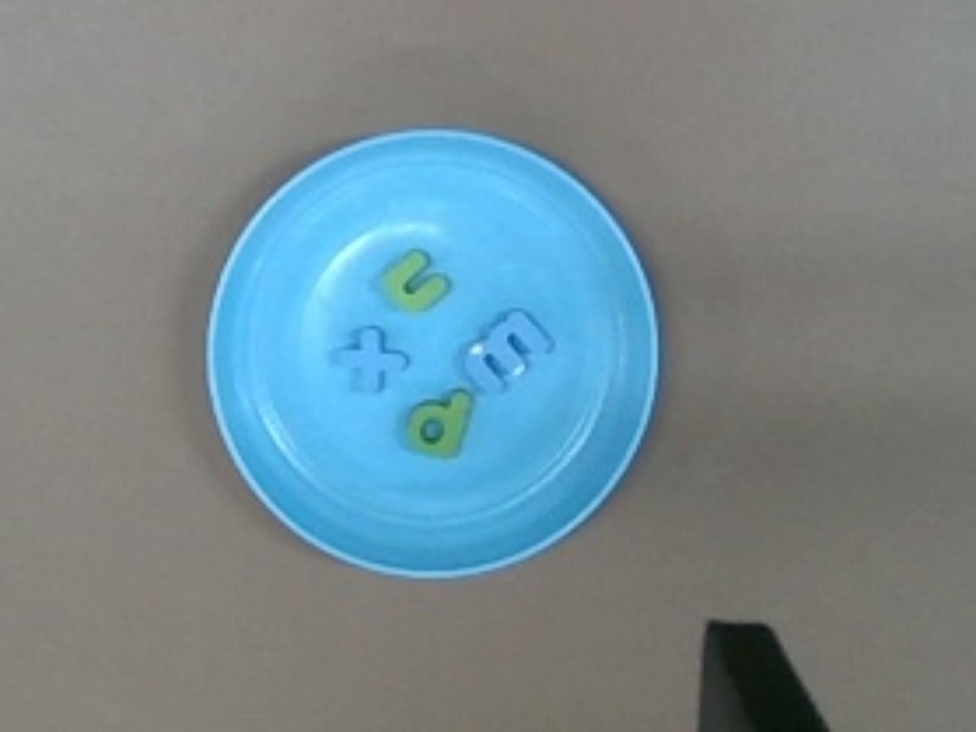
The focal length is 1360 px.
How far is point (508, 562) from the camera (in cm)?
59.9
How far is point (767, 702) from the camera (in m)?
0.129
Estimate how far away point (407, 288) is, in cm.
61.7
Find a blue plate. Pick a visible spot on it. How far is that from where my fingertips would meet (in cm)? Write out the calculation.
Where the fingertips would meet: at (300, 699), depth ~ 16.4 cm
Blue plate: at (432, 313), depth ~ 61.9 cm
Ahead = object depth - fingertip depth = 61.9 - 16.4 = 45.5 cm
Right of the fingertips ~ 3.2 cm
Down from the fingertips ~ -0.5 cm
Distance = sqrt(ahead**2 + right**2 + down**2) = sqrt(45.5**2 + 3.2**2 + (-0.5)**2) = 45.6 cm
